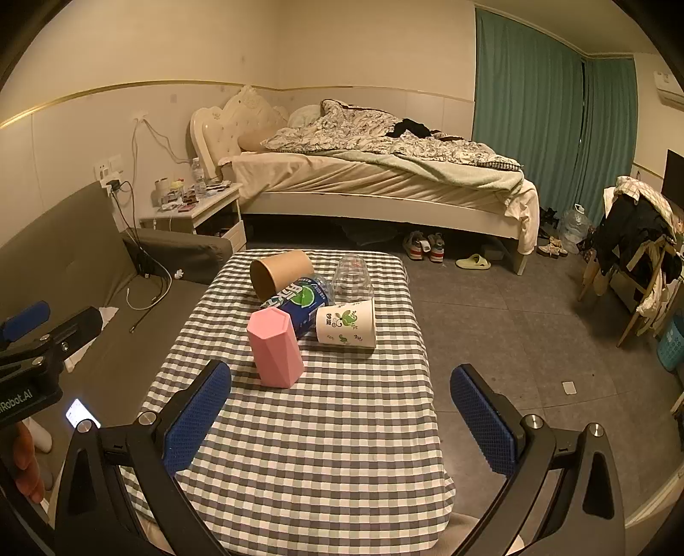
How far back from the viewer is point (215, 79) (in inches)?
49.37

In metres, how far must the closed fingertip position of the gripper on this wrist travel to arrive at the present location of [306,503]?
0.20

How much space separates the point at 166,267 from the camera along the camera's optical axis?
2.835ft

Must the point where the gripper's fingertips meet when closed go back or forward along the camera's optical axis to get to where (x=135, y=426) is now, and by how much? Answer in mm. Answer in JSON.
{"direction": "back", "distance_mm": 74}

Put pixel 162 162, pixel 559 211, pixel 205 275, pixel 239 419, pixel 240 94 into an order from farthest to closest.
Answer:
pixel 559 211, pixel 240 94, pixel 162 162, pixel 205 275, pixel 239 419

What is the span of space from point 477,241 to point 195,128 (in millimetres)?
1996

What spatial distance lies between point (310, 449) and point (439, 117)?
2.95 meters

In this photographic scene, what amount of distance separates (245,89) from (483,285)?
2.27m

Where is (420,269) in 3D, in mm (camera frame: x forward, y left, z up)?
(1482, -460, 103)

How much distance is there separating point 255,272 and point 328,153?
1145 mm

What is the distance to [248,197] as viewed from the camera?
4.658ft

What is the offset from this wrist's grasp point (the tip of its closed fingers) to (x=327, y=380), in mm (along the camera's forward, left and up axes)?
(206, 20, -87)

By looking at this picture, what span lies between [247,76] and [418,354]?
2437 mm

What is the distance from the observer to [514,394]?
0.81 m

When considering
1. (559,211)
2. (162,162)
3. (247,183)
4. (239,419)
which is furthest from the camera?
(559,211)

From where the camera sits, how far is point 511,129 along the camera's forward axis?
6.863 feet

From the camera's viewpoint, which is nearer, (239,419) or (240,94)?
(239,419)

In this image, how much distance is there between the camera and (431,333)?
3.572 feet

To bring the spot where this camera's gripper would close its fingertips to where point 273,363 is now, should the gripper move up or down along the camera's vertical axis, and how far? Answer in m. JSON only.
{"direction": "down", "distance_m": 0.054}

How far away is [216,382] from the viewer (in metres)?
0.09

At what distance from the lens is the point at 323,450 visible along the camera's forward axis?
25.6cm

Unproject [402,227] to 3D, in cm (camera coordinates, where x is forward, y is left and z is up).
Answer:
(170.6, -40.8, 40.3)

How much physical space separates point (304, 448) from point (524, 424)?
260 mm

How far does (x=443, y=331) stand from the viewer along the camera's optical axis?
109.5 cm

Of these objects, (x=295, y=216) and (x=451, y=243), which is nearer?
(x=451, y=243)

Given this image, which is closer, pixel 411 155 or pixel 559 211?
pixel 411 155

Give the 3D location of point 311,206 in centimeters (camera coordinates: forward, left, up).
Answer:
(143.3, 16.8, 45.6)
